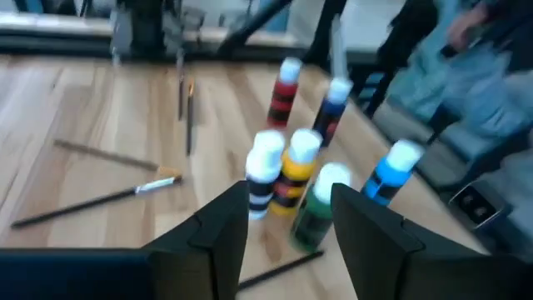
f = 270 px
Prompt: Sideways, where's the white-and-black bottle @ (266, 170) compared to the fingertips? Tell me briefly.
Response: That's 0.013 meters left.

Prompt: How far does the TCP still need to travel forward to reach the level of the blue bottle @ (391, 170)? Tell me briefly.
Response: 0.157 meters from the fingertips.

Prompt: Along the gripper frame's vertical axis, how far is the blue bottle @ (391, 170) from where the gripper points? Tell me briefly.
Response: It's 0.056 meters down.

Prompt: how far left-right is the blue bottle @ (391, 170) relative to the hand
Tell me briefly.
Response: Around 0.116 meters right.

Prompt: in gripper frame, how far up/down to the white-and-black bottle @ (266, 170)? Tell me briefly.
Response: You'd move 0.044 meters down.

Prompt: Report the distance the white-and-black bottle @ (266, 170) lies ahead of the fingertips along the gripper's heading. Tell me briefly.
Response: Roughly 0.129 meters ahead of the tips.

